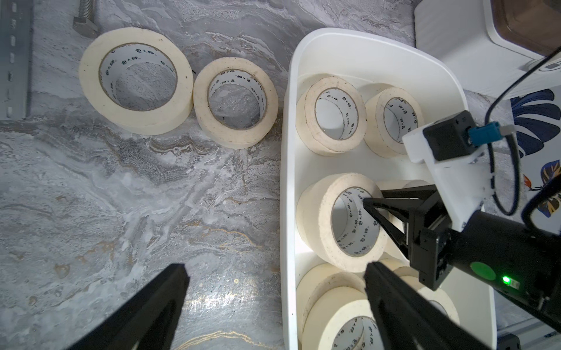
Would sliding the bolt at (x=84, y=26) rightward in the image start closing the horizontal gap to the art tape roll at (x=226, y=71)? yes
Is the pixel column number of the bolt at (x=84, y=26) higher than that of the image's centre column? no
